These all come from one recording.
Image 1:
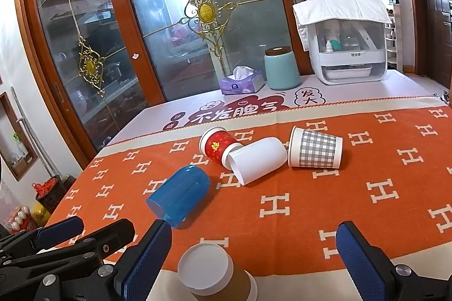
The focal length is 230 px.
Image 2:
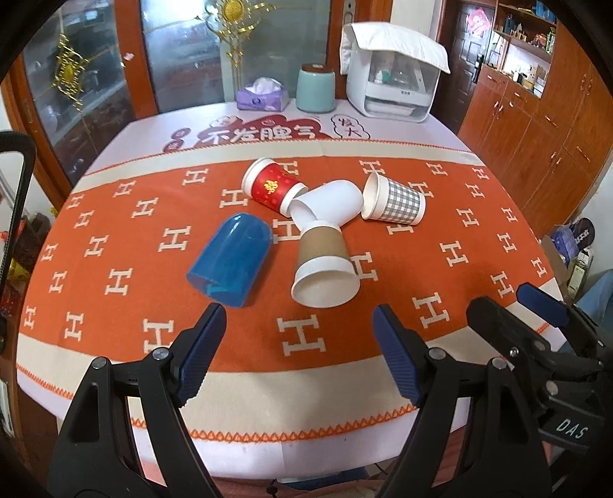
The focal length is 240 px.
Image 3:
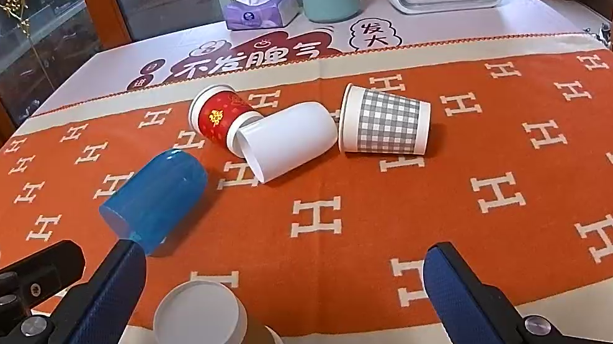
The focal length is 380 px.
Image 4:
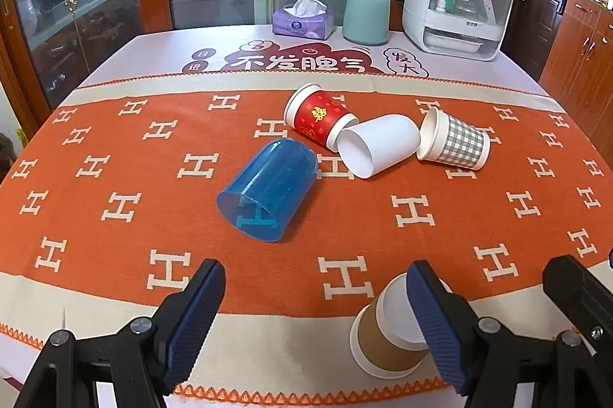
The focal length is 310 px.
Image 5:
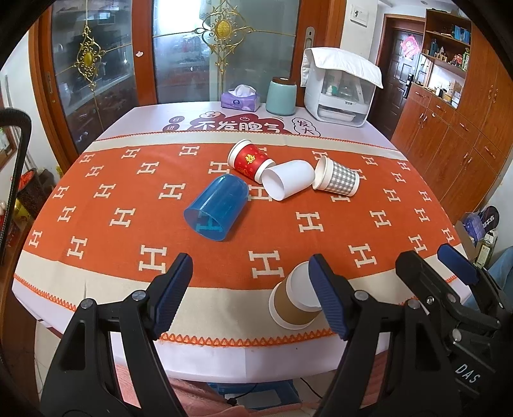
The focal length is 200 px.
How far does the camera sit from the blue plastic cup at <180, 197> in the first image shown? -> The blue plastic cup at <180, 197> in the first image shown sits about 34.4 cm away.
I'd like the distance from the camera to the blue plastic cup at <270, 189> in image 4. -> It's roughly 28.6 cm from the lens.
